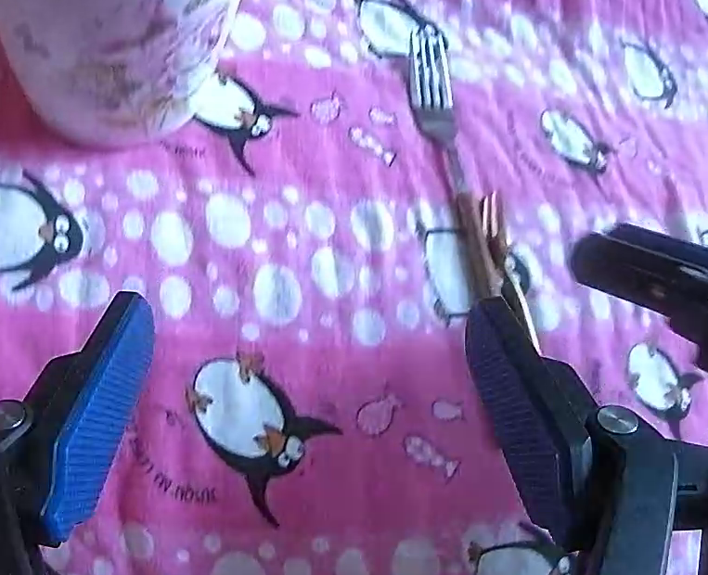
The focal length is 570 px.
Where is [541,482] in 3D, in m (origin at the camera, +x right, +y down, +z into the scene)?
(0.030, 0.032, 0.084)

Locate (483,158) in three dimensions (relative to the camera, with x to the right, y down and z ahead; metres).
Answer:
(0.066, -0.063, 0.278)

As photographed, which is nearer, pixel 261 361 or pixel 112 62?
pixel 112 62

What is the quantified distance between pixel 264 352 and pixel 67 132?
4.82 inches

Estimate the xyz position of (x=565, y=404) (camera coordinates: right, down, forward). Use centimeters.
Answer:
(3.5, 2.0, 8.9)

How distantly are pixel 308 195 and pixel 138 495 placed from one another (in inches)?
5.51

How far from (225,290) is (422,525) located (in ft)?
0.380

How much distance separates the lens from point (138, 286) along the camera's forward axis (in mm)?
204

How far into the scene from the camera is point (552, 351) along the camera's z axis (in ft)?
0.802

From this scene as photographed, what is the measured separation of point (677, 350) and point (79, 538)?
0.279 meters

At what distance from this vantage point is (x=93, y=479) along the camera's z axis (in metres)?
0.085

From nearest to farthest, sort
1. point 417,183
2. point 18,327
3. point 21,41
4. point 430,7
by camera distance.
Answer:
point 21,41, point 18,327, point 417,183, point 430,7

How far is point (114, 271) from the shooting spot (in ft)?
0.667

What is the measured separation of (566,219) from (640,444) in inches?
8.57

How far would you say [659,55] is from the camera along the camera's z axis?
1.151ft

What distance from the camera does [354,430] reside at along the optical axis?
8.17 inches

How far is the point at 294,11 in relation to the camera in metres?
0.279

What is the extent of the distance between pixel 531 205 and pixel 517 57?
0.106 m

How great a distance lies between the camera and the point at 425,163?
0.876ft

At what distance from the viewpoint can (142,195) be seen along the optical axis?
218mm

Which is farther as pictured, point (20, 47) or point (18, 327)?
point (18, 327)

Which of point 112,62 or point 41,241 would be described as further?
point 41,241

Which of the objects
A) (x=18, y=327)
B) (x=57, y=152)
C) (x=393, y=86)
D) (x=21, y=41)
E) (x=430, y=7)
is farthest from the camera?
(x=430, y=7)
